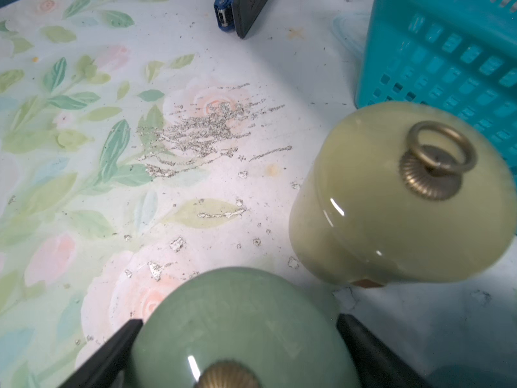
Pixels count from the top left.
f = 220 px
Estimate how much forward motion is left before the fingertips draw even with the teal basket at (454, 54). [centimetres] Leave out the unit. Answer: 9.2
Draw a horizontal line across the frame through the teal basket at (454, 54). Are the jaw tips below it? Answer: yes
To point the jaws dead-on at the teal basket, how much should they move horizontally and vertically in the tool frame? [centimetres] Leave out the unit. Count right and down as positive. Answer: 12.7, -10.2
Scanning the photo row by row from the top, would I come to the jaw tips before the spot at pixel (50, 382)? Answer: yes
